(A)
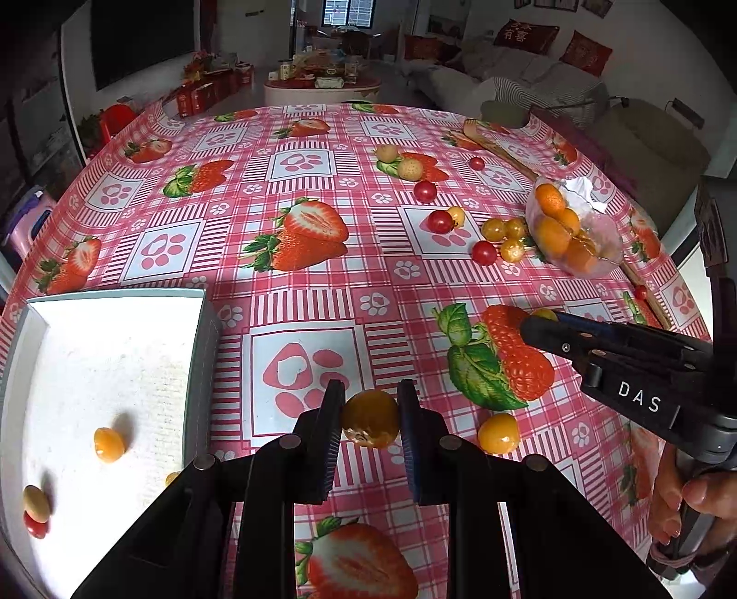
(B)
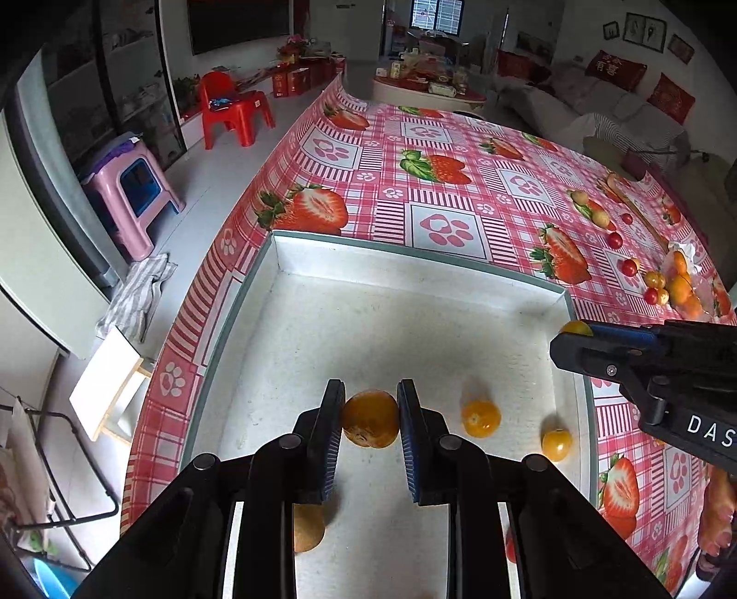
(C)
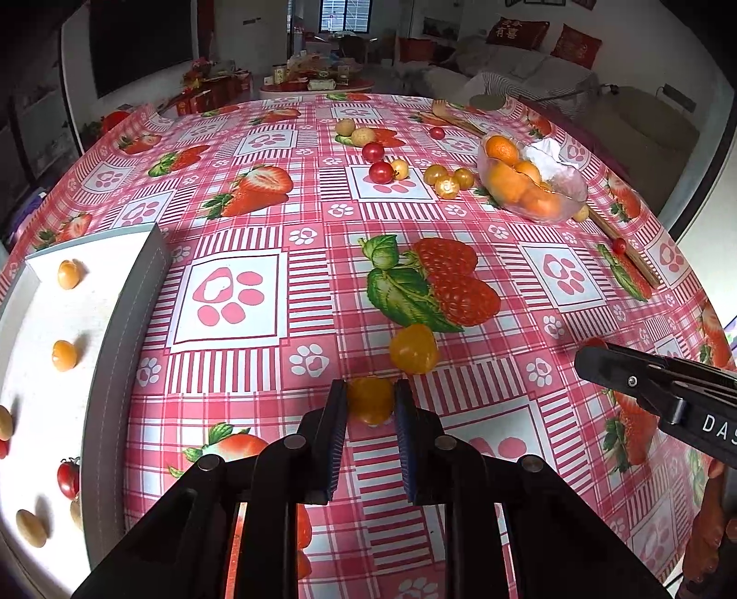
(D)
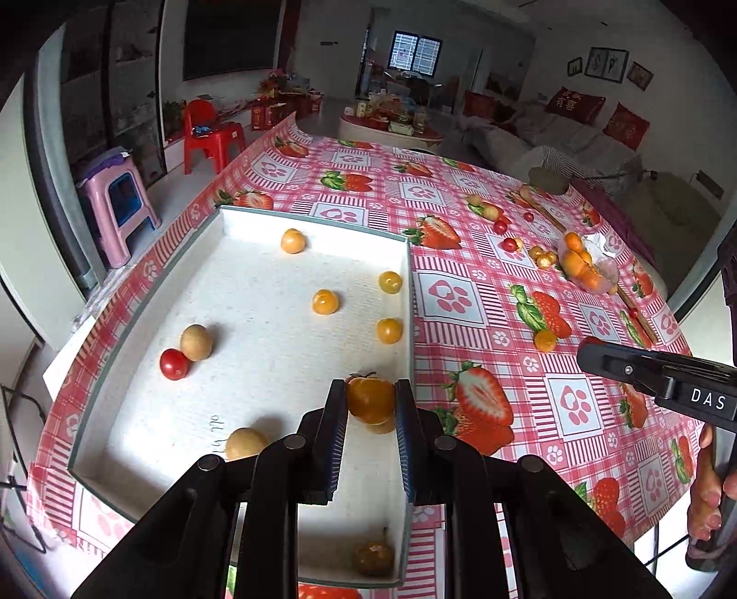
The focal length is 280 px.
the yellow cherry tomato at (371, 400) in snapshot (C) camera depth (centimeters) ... 12
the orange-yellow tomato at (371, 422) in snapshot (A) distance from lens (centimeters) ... 10
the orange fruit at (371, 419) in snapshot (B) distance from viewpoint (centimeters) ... 10
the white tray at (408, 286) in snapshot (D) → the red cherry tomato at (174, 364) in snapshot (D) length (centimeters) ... 19
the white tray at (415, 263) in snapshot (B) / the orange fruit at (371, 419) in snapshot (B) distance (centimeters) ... 10
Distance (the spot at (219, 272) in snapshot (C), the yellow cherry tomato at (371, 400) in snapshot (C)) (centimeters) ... 13
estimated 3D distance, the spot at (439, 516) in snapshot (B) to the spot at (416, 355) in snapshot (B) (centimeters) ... 9
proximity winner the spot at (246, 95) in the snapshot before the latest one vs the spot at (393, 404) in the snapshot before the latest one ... spot at (393, 404) in the snapshot before the latest one
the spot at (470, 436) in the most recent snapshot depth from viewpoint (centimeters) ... 19
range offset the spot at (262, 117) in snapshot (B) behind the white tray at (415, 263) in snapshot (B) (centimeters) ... 133
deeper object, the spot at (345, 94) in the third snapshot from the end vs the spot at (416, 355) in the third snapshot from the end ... spot at (345, 94) in the third snapshot from the end
